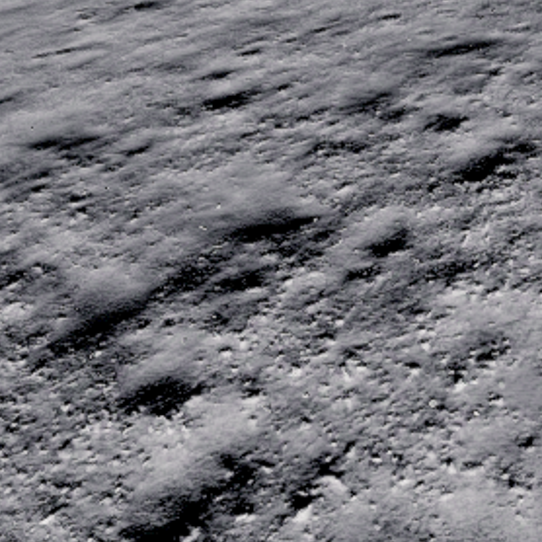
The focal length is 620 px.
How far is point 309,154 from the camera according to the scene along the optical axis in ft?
23.4

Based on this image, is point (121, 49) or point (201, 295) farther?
point (121, 49)

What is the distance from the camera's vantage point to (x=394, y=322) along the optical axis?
5.06m

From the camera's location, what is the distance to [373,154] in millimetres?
6780

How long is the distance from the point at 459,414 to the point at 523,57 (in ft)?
16.9

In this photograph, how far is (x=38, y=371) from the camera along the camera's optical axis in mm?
5871

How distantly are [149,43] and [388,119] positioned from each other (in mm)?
6056

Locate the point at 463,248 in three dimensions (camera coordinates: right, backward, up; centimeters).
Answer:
(169, -540, 21)

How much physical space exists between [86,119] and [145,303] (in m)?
4.55

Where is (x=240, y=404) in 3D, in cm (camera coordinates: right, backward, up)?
(-20, -498, -93)

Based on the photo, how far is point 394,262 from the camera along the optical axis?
552 centimetres

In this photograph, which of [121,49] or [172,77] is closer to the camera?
[172,77]

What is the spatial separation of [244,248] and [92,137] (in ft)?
12.9

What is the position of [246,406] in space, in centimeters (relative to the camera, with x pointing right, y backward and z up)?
(-15, -494, -94)

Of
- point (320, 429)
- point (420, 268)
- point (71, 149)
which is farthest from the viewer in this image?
point (71, 149)

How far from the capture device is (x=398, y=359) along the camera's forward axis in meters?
4.81

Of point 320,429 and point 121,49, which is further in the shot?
point 121,49

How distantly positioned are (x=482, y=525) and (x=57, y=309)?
4269 millimetres

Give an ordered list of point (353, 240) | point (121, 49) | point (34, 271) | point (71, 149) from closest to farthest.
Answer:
1. point (353, 240)
2. point (34, 271)
3. point (71, 149)
4. point (121, 49)

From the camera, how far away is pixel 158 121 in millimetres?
8809

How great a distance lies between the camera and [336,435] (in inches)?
179

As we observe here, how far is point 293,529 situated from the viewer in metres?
4.21

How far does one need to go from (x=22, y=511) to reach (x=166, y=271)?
7.36 ft
